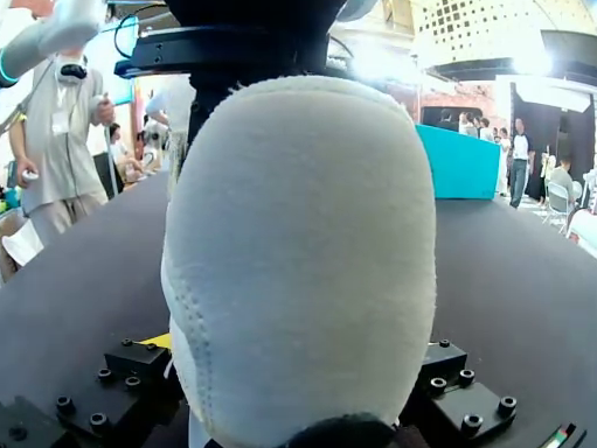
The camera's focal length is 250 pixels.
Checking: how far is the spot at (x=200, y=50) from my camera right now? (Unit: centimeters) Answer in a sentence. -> The range from the camera to the spot at (x=200, y=50) is 8.0 centimeters.
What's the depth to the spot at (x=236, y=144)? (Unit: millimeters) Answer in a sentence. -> Relative to the camera, the spot at (x=236, y=144) sits at a depth of 47 millimeters.
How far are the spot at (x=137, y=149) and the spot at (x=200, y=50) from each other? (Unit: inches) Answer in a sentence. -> A straight line from the spot at (x=137, y=149) to the spot at (x=200, y=50) would be 181.2 inches long.
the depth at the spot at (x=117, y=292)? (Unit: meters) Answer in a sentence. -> The camera is separated from the spot at (x=117, y=292) by 0.167 meters.
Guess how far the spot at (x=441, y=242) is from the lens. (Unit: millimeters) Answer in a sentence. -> Along the camera's viewing axis, the spot at (x=441, y=242) is 261 millimeters out.
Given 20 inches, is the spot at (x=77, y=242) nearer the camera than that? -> Yes
